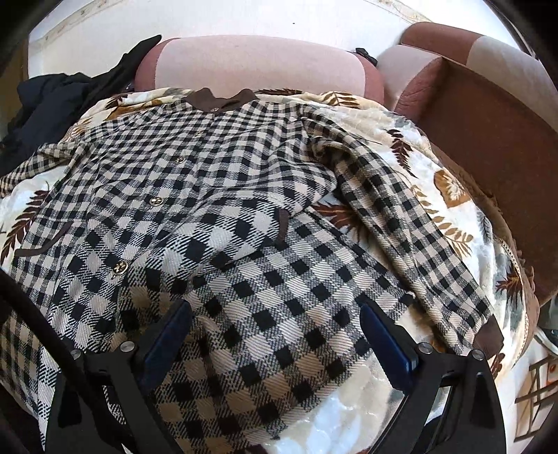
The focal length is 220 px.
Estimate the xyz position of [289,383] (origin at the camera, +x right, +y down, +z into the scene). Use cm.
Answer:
(0.9, 9.2, 11.5)

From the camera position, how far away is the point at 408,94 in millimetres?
500

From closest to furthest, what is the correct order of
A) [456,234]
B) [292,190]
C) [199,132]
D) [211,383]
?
1. [211,383]
2. [292,190]
3. [456,234]
4. [199,132]

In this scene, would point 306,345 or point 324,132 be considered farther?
point 324,132

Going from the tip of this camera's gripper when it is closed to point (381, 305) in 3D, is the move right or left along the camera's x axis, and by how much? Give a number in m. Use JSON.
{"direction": "right", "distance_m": 0.085}

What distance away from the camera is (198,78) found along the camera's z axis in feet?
1.481

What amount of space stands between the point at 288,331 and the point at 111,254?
0.160 meters

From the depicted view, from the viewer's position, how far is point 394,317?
0.145 metres

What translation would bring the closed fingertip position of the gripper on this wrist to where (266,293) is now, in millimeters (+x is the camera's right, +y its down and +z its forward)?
(-8, 2, 24)

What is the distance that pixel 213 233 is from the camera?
0.142 meters

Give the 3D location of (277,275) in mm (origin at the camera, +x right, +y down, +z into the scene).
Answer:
(1, 28, 169)

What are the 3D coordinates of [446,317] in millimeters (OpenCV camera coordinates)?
(157, 72, 142)

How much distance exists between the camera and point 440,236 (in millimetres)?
219

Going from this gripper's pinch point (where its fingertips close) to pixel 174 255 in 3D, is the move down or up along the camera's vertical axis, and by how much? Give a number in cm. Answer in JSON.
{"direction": "up", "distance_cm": 2.7}

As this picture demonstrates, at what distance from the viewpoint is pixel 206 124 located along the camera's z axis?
1.090 feet

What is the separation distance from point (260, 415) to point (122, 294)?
0.114 metres

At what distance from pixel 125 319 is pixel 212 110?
0.409m

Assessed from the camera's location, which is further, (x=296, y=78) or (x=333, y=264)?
(x=296, y=78)

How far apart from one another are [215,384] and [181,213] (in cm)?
15.5

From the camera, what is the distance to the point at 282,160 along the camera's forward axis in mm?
266

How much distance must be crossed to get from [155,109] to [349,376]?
55.8 centimetres

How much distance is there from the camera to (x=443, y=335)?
0.417 feet

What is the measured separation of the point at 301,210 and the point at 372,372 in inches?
6.37

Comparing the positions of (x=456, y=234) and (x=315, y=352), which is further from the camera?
(x=456, y=234)

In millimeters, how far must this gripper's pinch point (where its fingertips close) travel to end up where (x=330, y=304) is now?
53

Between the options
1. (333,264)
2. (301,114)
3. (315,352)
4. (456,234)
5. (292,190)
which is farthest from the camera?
(301,114)

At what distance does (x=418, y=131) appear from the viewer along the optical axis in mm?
406
